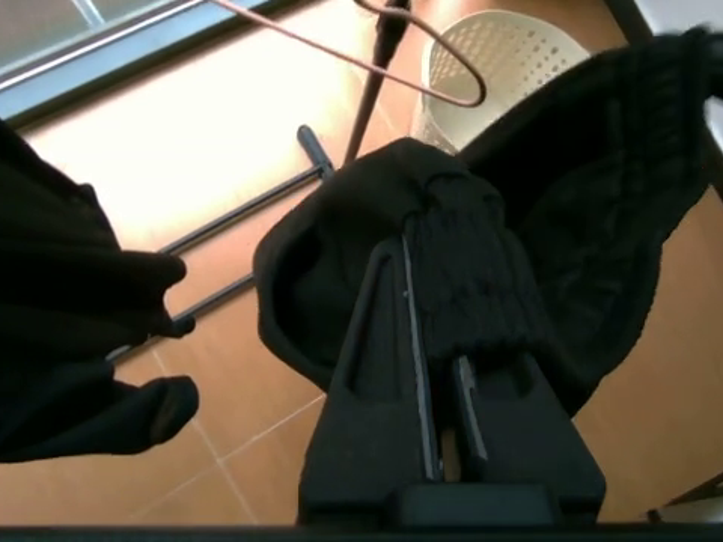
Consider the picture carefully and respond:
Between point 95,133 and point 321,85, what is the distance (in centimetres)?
57.9

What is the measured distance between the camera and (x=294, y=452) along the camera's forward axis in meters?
1.252

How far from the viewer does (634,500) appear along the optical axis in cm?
136.2

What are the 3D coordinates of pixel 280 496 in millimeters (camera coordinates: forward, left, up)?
(1244, 203, -570)

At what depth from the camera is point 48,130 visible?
1.228m

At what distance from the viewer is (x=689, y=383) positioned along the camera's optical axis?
1.422 meters

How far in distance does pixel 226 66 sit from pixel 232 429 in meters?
0.935

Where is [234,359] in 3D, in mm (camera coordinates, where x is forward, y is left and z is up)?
(1257, 321, -224)

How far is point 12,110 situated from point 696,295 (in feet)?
6.314

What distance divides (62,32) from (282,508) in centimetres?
126.7

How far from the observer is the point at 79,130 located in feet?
4.057

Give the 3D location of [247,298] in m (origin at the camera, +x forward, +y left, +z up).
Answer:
(1.263, 0.288, -0.072)

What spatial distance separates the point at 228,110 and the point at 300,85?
0.659 ft

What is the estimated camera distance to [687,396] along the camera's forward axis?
4.645ft

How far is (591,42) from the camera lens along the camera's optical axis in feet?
5.040

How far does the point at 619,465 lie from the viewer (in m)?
1.364

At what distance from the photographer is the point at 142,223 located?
1243mm

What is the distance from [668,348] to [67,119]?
176.3cm
